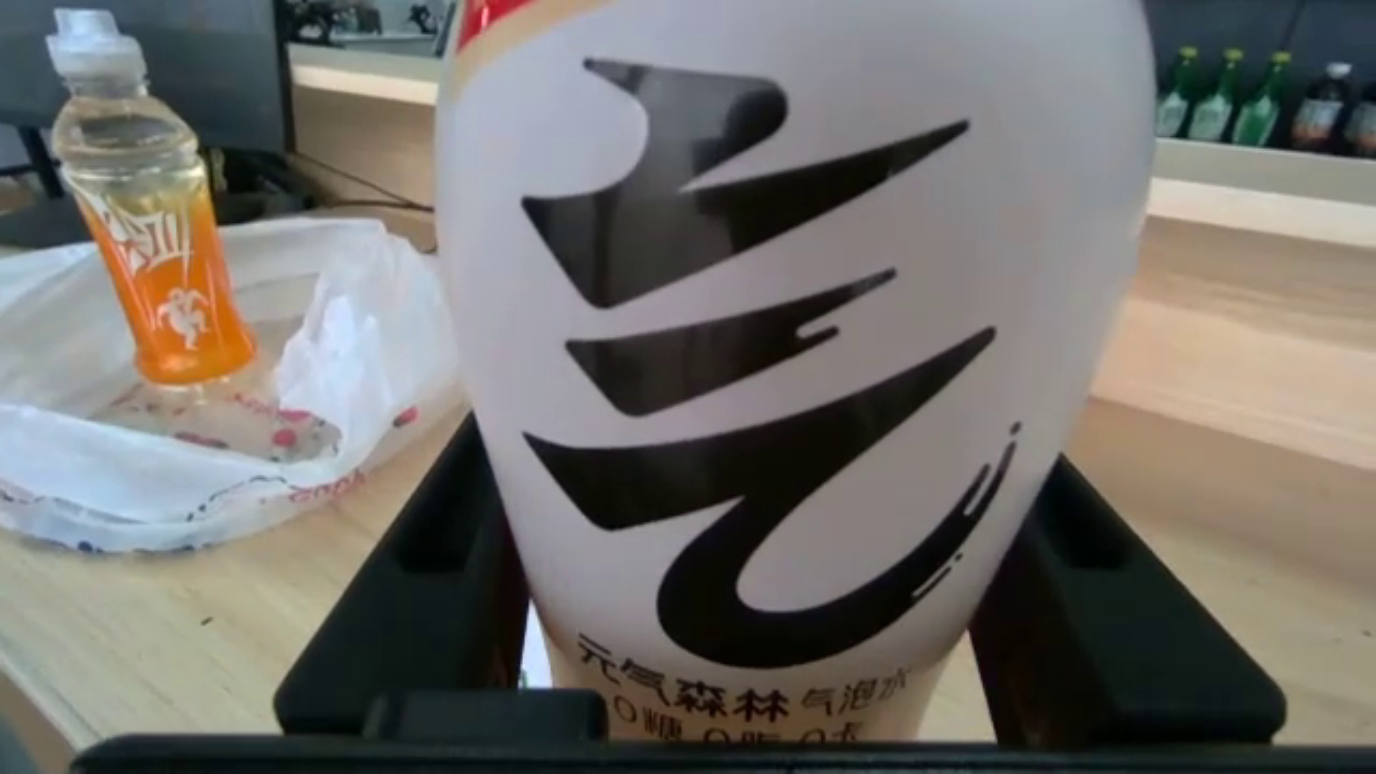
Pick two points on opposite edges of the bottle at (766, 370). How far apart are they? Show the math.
Real size: about 6.3 cm
Edges: (465, 370), (1091, 370)
Size in the image = 1091 - 465 = 626 px
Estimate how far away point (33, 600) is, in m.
0.32
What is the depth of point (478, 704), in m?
0.06
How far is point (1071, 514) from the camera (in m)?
0.09
